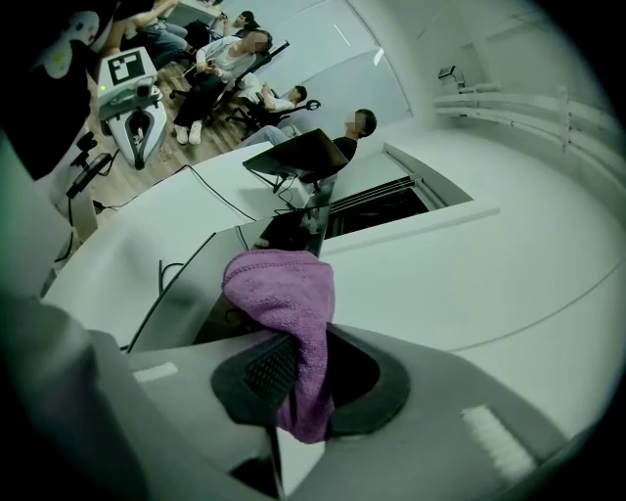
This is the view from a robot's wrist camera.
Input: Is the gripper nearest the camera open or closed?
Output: Closed, gripping a cloth.
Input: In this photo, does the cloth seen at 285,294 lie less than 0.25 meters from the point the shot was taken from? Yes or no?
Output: yes
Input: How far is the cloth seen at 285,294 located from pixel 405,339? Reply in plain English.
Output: About 0.434 meters.
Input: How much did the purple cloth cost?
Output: The photo can't show what the cloth cost, so I can't tell.
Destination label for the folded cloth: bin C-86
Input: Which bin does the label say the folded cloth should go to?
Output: The folded cloth should go to bin C-86.
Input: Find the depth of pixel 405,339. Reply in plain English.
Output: Depth: 0.342 meters.
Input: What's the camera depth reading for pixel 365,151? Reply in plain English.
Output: 2.195 meters or so.
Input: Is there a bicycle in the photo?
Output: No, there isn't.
